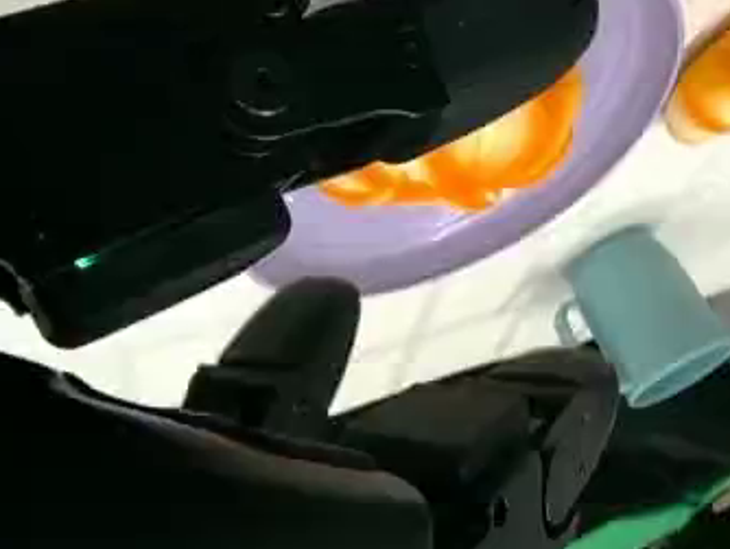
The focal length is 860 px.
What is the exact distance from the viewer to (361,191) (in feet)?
1.068

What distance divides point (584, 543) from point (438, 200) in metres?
0.846

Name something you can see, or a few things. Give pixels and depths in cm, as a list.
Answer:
- plate (615, 31): 33.8 cm

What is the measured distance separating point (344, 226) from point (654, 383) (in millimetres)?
269

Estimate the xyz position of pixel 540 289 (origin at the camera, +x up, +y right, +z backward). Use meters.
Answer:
(-0.010, 0.118, -0.565)

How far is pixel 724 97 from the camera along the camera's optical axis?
1.252 feet

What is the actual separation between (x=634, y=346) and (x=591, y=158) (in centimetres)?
16.4

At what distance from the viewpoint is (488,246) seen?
421mm

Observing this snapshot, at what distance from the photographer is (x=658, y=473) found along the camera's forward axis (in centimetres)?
106.2

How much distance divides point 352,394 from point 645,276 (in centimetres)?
20.9

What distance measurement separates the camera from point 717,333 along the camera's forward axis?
50.3cm

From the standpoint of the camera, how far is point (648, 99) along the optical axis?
0.364 metres

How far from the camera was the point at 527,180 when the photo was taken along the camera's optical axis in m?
0.333

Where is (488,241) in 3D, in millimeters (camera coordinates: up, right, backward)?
(16, 61, -420)

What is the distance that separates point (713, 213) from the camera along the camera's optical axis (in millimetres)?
576
